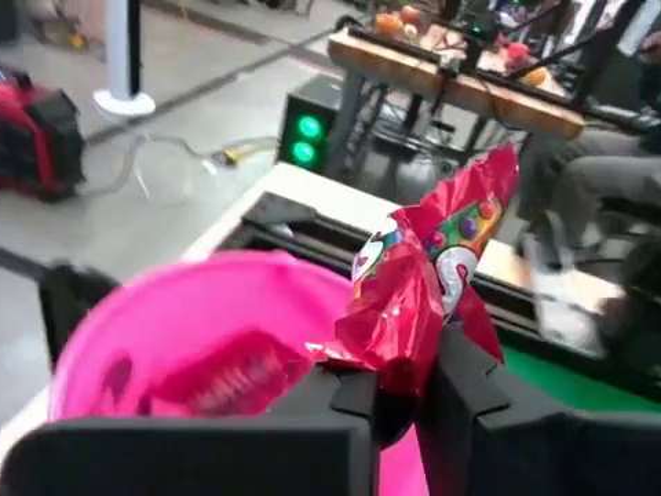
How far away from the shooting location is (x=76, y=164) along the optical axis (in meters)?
1.712

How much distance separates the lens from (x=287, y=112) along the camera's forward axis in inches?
73.51

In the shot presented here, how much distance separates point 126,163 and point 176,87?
1.035 meters

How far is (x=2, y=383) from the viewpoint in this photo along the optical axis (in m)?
1.144

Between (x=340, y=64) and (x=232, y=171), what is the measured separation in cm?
103.3

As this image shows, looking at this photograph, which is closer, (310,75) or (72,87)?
(72,87)

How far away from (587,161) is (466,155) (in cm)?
91.6

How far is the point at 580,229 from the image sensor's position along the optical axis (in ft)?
5.628

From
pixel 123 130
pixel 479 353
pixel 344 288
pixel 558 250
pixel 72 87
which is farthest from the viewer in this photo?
pixel 72 87

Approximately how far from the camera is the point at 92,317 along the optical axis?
18.2 centimetres

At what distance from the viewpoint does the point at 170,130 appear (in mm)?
2412

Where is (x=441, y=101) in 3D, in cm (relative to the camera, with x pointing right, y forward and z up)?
(32.5, 129.1, 42.9)

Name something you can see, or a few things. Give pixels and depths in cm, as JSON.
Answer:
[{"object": "red crinkly candy packet", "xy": [426, 276], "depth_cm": 8.3}]

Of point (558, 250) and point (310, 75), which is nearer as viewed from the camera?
point (558, 250)

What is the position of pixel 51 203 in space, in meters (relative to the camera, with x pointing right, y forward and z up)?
(-1.050, 1.735, 0.169)

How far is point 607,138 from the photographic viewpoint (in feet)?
4.941

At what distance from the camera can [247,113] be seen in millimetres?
2809

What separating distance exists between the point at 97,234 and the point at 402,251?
1.783m
